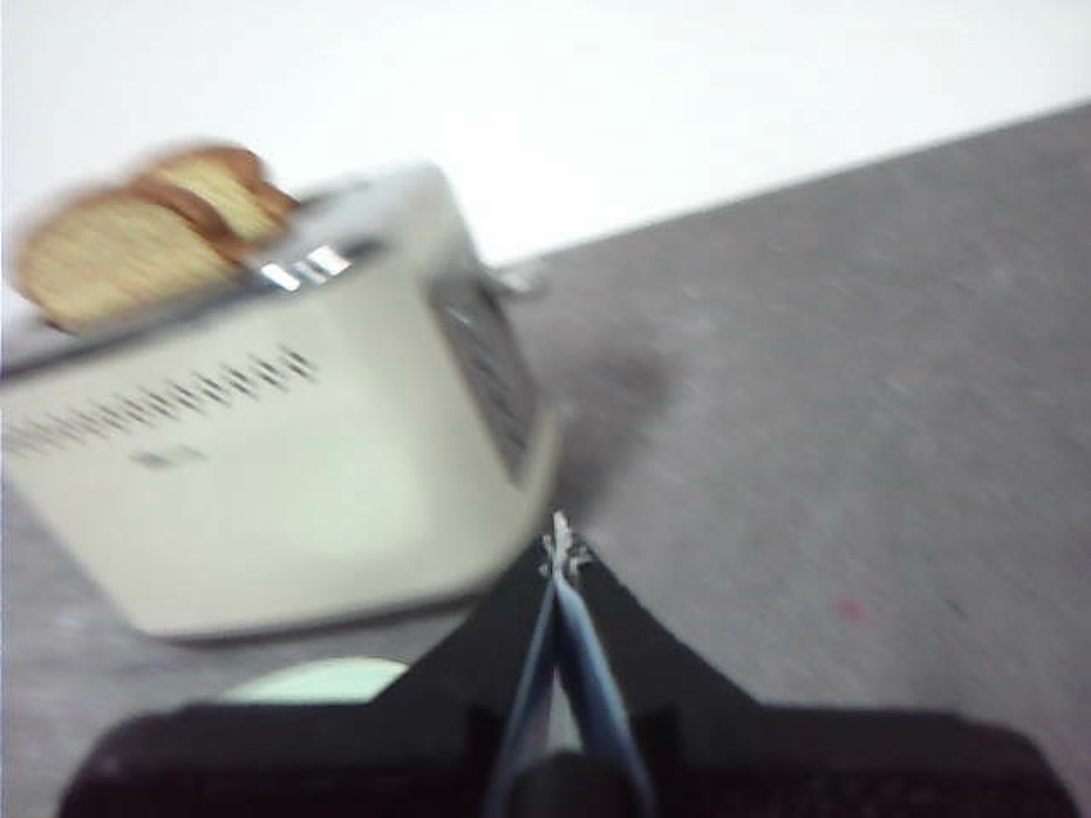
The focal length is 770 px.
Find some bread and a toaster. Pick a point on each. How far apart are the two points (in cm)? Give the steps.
Bread: pixel (130, 247), depth ≈ 31.8 cm
Toaster: pixel (312, 443), depth ≈ 32.4 cm
Difference across the image ≈ 10.9 cm
Depth difference = 32.4 − 31.8 = 0.6 cm
Distance = √(difference across the image² + depth difference²) = √(10.9² + 0.6²) = 10.9 cm
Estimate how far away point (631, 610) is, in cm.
10.2
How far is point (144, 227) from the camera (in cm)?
31.4
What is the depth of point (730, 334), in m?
0.546
